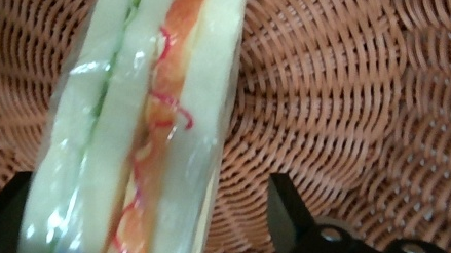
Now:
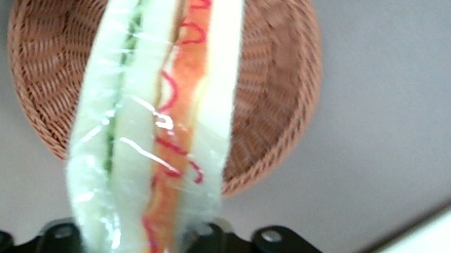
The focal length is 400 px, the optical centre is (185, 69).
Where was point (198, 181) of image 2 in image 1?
moved
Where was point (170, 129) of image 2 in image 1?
moved
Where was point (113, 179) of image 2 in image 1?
moved
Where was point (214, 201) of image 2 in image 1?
moved
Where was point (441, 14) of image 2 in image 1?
out of view
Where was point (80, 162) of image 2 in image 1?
moved
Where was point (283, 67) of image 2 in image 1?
[433, 117]
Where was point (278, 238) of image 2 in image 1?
on the gripper
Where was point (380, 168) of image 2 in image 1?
out of view
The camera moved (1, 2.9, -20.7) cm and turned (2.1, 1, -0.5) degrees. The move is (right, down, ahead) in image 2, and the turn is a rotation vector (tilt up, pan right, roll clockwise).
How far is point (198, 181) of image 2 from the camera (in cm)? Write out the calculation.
In image 1: it moved, so can't triangulate
Estimated depth: about 12.1 cm
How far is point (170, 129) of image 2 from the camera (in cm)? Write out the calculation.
In image 1: it moved, so can't triangulate
Estimated depth: about 12.2 cm
